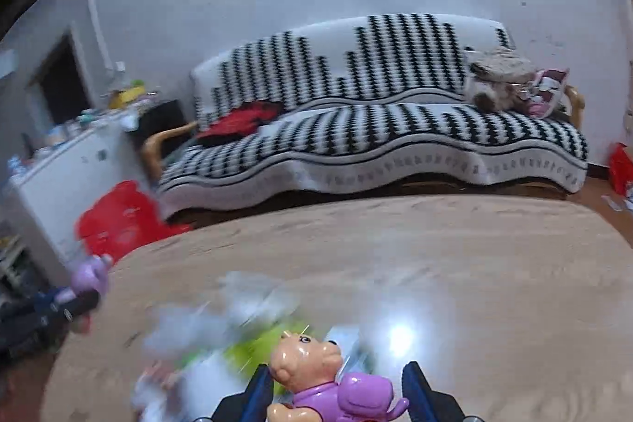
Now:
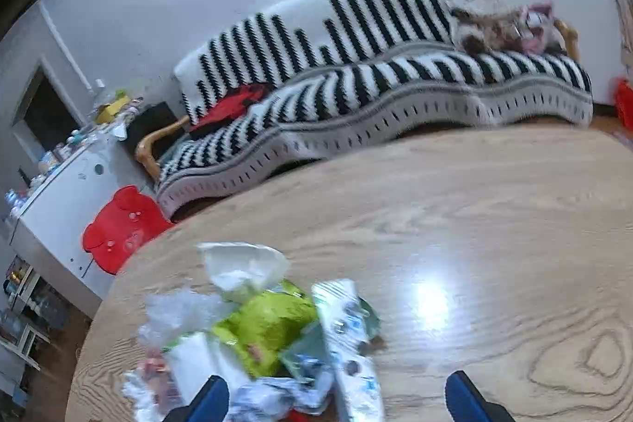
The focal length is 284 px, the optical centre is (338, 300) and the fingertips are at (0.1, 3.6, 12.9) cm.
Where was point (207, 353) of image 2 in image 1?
[219, 375]
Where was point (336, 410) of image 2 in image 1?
out of view
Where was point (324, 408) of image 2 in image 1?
out of view
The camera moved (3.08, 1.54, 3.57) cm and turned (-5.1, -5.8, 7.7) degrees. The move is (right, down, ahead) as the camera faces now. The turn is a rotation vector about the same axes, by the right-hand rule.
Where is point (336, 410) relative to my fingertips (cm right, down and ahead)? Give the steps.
Match in image 1: out of view, so can't triangulate
Estimated depth: about 20.7 cm
Right of the camera: about -0.2 cm
Down from the camera: about 8.4 cm
Offset = (right, down, depth) - fingertips = (-0.2, 8.4, 20.7) - (0.1, 3.6, 12.9) = (-0.3, 4.8, 7.8) cm
Between the fingers? no
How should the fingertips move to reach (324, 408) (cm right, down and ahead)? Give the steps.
Match in image 1: out of view, so can't triangulate
Estimated depth: about 19.1 cm
Right of the camera: about -1.0 cm
Down from the camera: about 7.7 cm
Offset = (right, down, depth) - fingertips = (-1.0, 7.7, 19.1) - (0.1, 3.6, 12.9) = (-1.1, 4.1, 6.2) cm
Between the fingers? no
